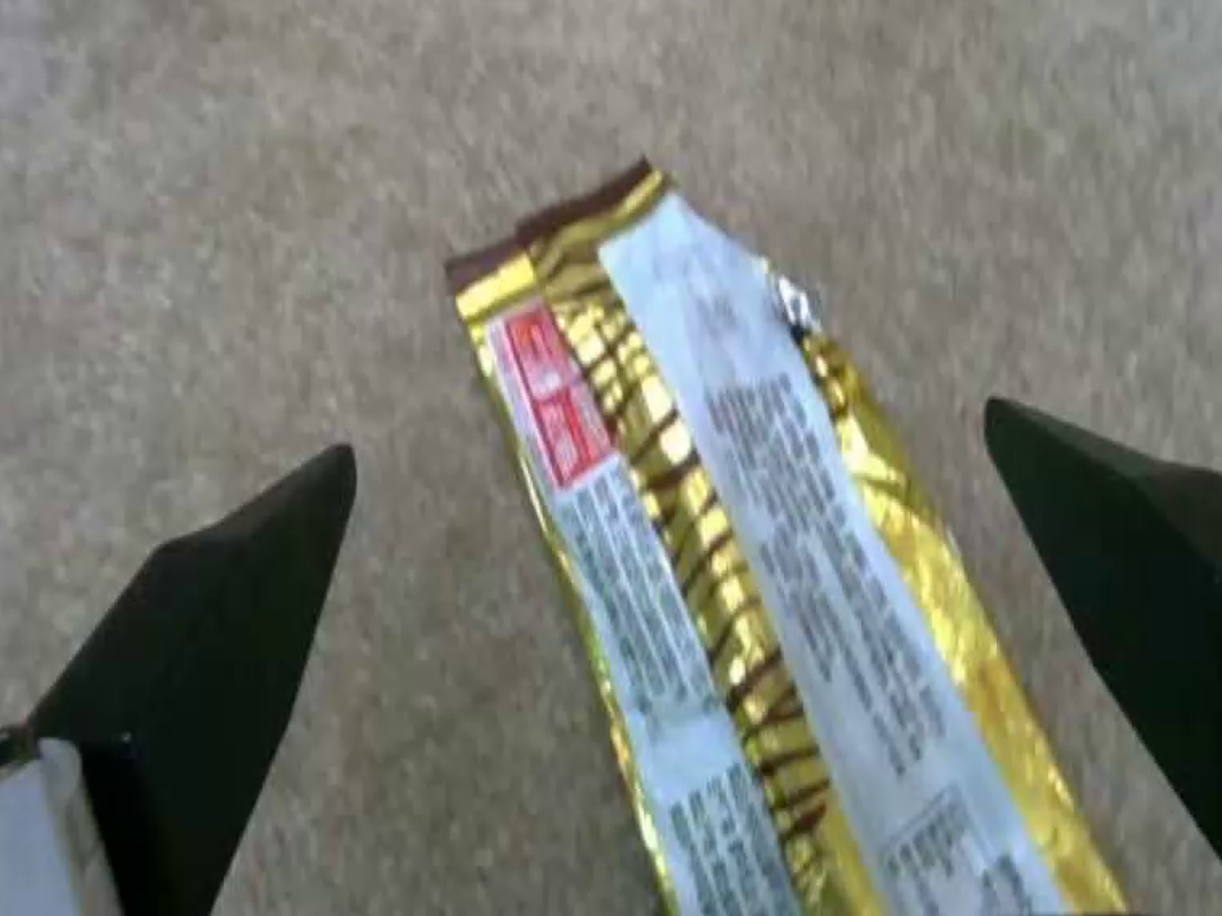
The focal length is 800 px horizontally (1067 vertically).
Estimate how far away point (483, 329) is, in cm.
16.8
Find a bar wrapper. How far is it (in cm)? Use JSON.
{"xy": [739, 557], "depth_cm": 14.9}
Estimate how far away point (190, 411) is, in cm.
16.0
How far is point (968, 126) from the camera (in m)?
0.19
